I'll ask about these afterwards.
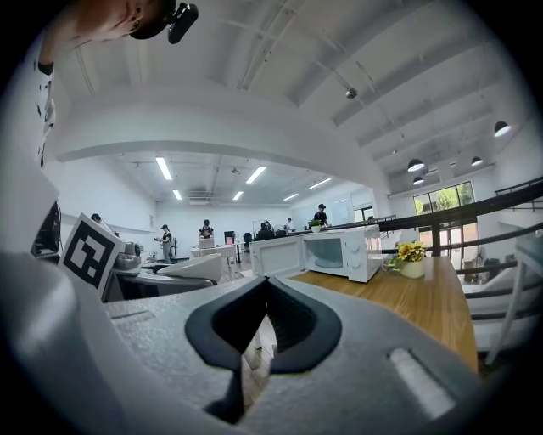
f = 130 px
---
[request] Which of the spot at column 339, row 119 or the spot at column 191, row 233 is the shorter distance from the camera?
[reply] Should be the spot at column 339, row 119.
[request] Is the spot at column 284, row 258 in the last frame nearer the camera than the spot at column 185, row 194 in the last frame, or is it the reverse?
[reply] That's the spot at column 284, row 258 in the last frame.
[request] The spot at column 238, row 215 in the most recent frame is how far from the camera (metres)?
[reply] Depth: 5.44 meters.
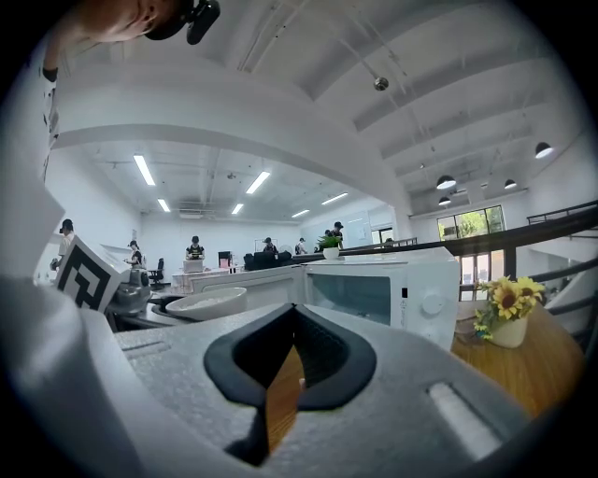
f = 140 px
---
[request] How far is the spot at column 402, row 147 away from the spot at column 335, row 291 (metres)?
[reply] roughly 4.28 meters
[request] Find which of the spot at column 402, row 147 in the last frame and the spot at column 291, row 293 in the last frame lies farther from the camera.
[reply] The spot at column 402, row 147 in the last frame is deeper.
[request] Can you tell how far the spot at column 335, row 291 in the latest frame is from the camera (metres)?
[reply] Estimated at 0.62 meters.
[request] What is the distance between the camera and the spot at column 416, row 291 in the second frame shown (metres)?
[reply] Looks like 0.21 meters.
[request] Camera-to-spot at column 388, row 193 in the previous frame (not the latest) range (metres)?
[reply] 4.29 meters.
